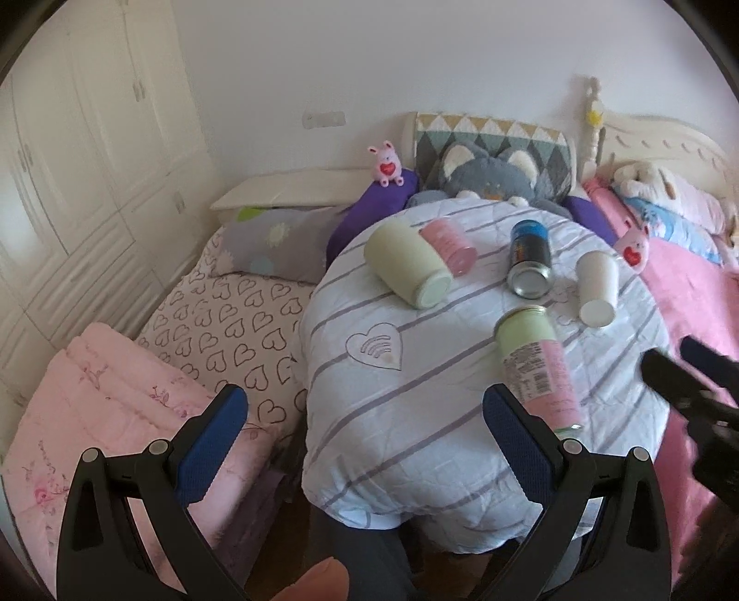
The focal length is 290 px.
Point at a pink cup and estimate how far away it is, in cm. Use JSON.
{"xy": [445, 234], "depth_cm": 36.5}
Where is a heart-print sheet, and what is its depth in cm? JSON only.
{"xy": [227, 328], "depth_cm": 97.0}
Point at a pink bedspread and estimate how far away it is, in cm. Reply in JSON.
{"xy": [127, 403], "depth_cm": 50.1}
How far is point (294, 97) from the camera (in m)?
1.186
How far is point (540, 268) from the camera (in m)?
0.302
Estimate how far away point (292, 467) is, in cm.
67.4
